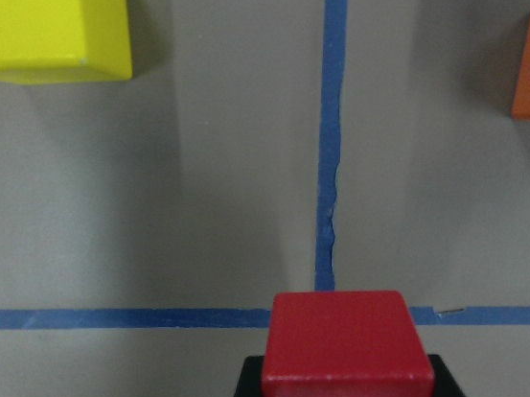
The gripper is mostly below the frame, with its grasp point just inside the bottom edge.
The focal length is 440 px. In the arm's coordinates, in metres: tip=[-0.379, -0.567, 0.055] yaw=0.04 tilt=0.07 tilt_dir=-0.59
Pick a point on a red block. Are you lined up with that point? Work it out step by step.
Red block: at (347, 381)
Going straight down, the gripper lands at: (340, 379)
Offset right in the image ≈ -0.001 m
Offset up in the image ≈ 0.015 m
Image right, in the arm's axes = (cos(yaw), sin(yaw)) = (cos(0.04), sin(0.04)) = (0.999, 0.040)
Image up, in the arm's axes = (-sin(yaw), cos(yaw)) = (-0.040, 0.999)
Move = offset right · image right + offset up · image up = -0.001 · (0.999, 0.040) + 0.015 · (-0.040, 0.999) = (-0.002, 0.015) m
Target = tip + move = (-0.379, -0.567) + (-0.002, 0.015) = (-0.381, -0.552) m
Distance to move = √((-0.002)² + 0.015²) = 0.015 m
Lined up (within 0.02 m)? 0.015 < 0.02, so yes
